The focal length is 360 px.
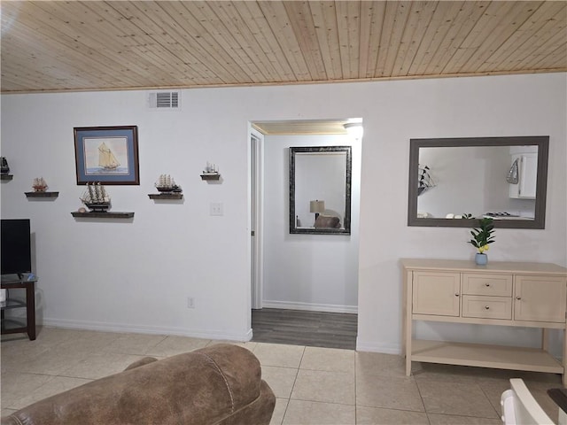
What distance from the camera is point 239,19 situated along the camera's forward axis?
199 cm

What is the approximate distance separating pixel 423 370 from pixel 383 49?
242cm

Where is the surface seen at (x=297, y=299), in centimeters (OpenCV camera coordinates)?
(17, 108, 445)

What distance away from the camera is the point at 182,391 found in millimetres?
944

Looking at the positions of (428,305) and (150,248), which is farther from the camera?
(150,248)

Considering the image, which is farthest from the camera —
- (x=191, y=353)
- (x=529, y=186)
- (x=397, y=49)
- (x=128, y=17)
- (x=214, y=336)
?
(x=214, y=336)

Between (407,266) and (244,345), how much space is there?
1618mm

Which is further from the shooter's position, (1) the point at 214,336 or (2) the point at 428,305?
(1) the point at 214,336

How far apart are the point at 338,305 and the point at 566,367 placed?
2.23m

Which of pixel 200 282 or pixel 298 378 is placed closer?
pixel 298 378

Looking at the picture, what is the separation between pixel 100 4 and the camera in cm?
186

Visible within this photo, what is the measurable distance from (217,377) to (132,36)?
2.12 meters

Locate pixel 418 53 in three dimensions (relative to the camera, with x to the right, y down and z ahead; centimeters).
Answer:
(93, -109, 248)

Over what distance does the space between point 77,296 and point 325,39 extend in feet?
11.0

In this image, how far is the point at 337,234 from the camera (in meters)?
4.30

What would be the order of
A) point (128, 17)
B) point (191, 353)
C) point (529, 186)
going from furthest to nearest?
point (529, 186) → point (128, 17) → point (191, 353)

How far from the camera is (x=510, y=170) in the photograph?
115 inches

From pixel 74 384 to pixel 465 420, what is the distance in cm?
267

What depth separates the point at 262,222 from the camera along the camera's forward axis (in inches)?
174

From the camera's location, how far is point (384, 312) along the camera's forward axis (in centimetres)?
319

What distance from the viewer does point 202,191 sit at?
133 inches

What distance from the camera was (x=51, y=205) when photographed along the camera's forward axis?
11.9 ft

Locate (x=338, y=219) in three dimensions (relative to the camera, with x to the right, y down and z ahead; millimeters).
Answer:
(657, 79, 4285)
